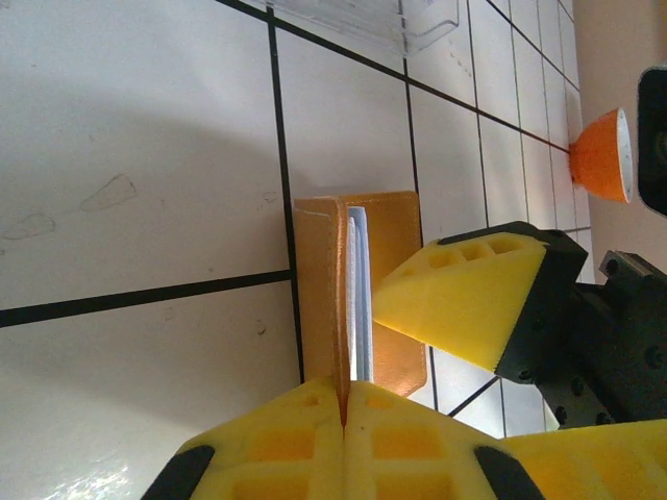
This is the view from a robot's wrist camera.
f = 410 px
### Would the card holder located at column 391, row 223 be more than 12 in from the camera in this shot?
no

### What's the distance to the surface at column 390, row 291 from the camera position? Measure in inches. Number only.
5.9

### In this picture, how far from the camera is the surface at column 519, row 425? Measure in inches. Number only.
13.2

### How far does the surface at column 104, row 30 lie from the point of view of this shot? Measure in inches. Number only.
4.5

